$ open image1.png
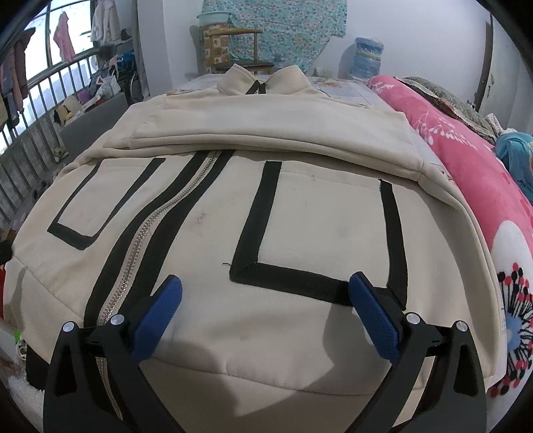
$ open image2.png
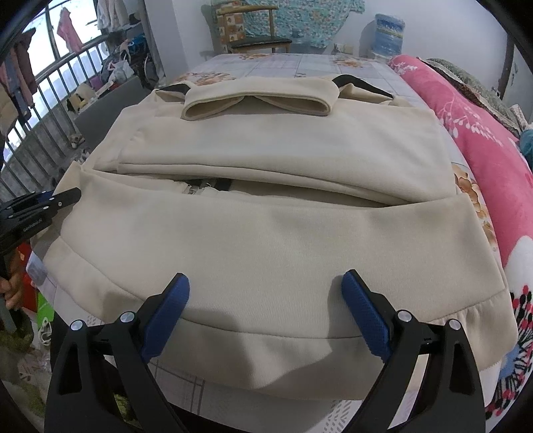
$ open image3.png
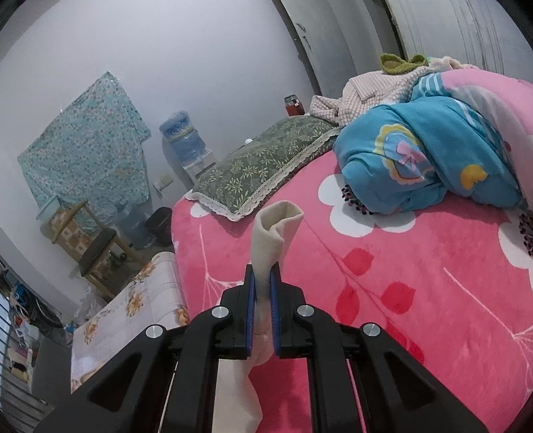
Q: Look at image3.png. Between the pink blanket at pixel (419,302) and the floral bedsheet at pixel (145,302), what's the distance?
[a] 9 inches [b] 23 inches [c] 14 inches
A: b
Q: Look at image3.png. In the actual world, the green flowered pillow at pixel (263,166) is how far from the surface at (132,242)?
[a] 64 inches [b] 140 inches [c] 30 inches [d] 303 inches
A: a
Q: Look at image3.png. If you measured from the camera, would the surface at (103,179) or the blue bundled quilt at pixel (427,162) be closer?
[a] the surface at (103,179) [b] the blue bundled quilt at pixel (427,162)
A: b
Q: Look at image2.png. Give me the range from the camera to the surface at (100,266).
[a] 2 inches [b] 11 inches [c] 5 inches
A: c
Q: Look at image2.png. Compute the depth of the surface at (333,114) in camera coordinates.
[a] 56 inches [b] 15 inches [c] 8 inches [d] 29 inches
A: c
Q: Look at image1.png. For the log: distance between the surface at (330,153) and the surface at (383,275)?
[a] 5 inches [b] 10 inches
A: a
